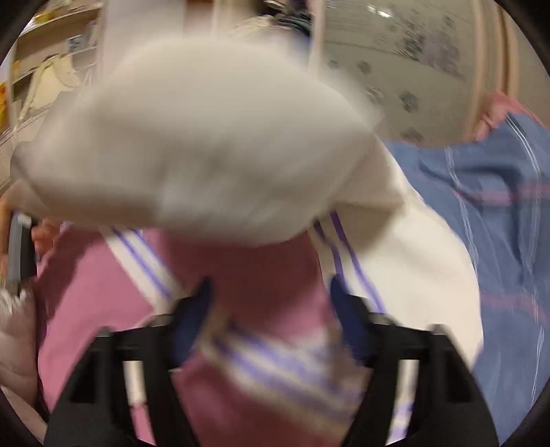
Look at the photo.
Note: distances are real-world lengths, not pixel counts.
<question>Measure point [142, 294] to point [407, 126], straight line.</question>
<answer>1.093 metres</answer>
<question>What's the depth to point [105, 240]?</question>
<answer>0.221 metres</answer>
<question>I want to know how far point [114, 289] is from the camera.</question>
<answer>0.174 metres</answer>
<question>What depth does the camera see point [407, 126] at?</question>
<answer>0.757 metres</answer>
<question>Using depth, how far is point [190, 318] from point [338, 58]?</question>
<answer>1.080 metres</answer>
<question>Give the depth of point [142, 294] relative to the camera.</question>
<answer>0.177 metres</answer>
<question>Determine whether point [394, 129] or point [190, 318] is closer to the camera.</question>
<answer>Point [190, 318]</answer>
